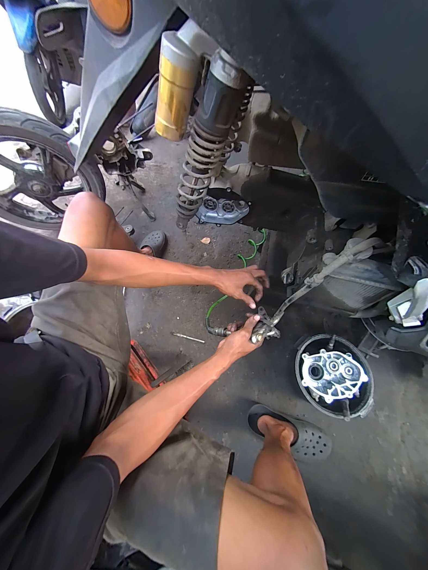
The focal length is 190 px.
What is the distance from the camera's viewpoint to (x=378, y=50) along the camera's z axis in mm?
115

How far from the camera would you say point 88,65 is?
29.8cm

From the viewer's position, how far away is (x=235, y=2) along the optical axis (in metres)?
0.131

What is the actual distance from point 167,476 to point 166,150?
161.5cm

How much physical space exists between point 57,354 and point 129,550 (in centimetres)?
63.2

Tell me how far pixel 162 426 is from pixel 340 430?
69.4 centimetres

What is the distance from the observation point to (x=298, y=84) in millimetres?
151

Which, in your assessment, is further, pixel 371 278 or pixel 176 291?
pixel 176 291

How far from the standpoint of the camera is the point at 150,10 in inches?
8.38

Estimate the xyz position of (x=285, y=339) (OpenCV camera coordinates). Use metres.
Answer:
(0.294, 0.225, 0.803)

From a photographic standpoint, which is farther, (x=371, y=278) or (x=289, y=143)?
(x=289, y=143)

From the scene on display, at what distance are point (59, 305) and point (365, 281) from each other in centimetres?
64.3

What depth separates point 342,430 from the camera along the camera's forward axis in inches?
26.85

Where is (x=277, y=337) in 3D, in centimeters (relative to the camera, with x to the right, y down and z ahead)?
(24.3, 19.9, 74.4)

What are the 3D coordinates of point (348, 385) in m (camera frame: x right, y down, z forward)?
(0.425, 0.318, 0.616)

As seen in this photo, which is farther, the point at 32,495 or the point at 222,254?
the point at 222,254

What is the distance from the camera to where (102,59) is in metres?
0.280

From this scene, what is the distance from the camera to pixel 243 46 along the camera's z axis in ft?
0.505

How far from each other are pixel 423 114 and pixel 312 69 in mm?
79

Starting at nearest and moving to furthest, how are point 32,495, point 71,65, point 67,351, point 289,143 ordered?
point 32,495
point 67,351
point 289,143
point 71,65

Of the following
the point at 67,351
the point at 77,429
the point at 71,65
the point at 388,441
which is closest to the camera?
the point at 77,429

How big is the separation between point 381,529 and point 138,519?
30.88 inches

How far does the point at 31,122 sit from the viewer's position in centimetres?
68.3
